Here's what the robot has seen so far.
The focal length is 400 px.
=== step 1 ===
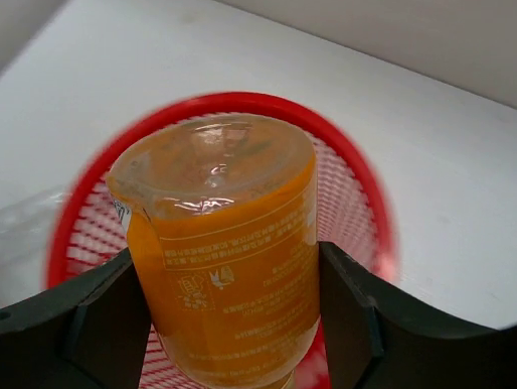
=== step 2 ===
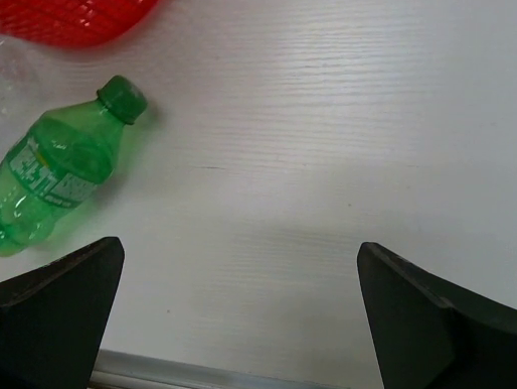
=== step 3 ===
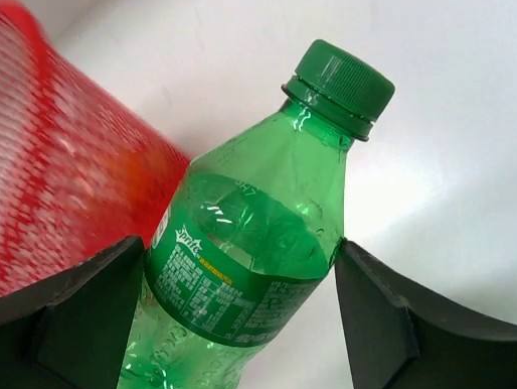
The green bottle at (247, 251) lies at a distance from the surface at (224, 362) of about 0.048 m.
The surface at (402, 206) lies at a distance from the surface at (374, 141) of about 0.060 m.
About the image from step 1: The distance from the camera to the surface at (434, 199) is 0.481 m.
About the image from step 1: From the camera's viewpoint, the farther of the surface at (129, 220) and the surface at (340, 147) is the surface at (340, 147).
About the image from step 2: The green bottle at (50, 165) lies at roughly 0.260 m from the camera.
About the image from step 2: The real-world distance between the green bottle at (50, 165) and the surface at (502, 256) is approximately 0.306 m.
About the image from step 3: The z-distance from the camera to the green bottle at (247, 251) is 0.119 m.
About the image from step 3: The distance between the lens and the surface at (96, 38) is 0.549 m.
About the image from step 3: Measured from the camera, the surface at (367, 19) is 0.359 m away.
